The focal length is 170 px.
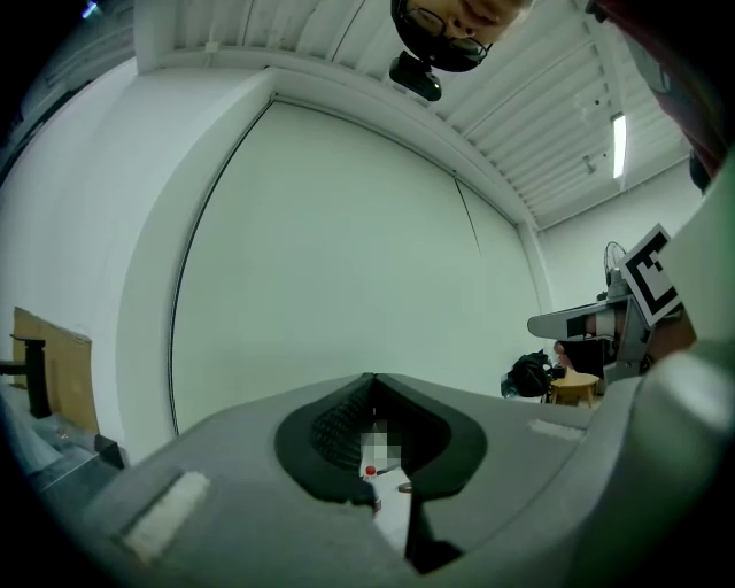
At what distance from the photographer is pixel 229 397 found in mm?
380

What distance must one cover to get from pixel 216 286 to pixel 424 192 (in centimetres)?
128.1

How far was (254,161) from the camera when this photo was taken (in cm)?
58.2

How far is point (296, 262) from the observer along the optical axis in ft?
1.91

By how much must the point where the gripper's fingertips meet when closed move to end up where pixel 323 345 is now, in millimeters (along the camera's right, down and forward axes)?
(-160, 123, 444)

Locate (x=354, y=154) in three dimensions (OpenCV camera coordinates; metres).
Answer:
(-0.088, -0.827, 0.874)

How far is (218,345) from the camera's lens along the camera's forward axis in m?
0.41

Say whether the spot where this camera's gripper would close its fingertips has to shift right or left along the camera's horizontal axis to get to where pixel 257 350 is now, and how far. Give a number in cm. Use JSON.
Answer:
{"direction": "left", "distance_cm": 34.4}

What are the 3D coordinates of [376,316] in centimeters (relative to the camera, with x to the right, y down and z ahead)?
(2.8, 9.4, 67.0)

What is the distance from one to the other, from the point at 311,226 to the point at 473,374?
3.763 feet

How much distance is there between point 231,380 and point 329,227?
0.64 metres

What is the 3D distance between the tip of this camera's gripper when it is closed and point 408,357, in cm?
64.4

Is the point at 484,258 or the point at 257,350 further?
the point at 484,258

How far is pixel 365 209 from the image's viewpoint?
790 mm

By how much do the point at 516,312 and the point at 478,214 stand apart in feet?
3.43

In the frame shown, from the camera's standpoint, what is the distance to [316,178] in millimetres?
707

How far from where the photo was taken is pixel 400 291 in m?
0.76

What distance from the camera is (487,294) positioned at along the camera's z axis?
3.751ft

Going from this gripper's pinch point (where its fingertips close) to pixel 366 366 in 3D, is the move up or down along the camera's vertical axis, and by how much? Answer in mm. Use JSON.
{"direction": "down", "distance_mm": 220}

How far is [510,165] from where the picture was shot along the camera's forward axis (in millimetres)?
1520

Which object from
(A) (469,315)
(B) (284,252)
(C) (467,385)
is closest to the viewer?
(B) (284,252)

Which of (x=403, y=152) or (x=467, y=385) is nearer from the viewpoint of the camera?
(x=467, y=385)

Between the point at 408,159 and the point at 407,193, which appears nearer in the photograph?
the point at 407,193

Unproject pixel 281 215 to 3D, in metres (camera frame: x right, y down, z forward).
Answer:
(-0.334, -0.297, 0.593)

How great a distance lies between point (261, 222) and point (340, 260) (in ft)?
1.09

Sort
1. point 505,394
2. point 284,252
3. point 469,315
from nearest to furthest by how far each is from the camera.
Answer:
1. point 284,252
2. point 469,315
3. point 505,394

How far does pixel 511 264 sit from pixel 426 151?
1497mm
